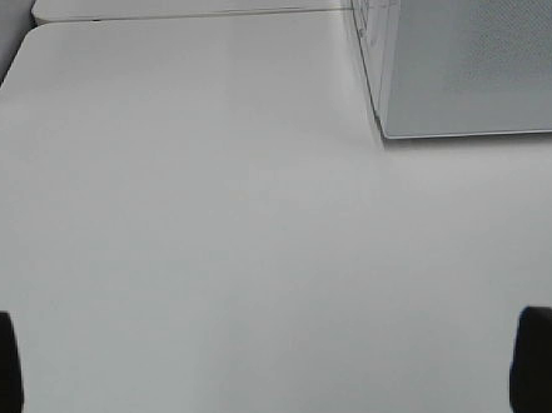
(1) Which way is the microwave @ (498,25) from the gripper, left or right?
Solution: Right
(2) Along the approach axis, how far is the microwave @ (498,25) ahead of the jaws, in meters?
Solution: Around 0.364 meters
